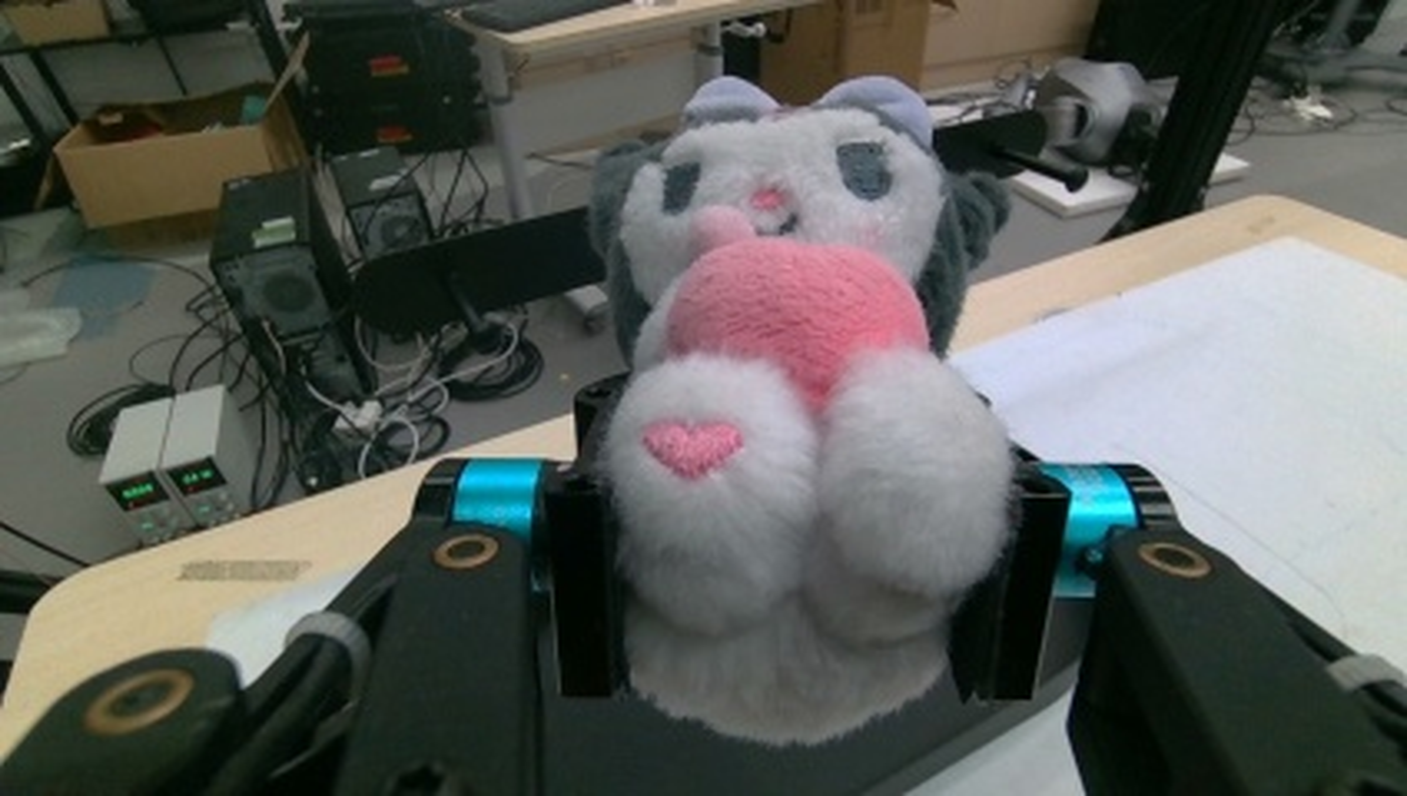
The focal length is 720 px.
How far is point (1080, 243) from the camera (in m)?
1.980
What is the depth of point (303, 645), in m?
0.062
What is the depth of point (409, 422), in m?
1.436
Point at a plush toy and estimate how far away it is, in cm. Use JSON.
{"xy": [808, 456], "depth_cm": 7.0}
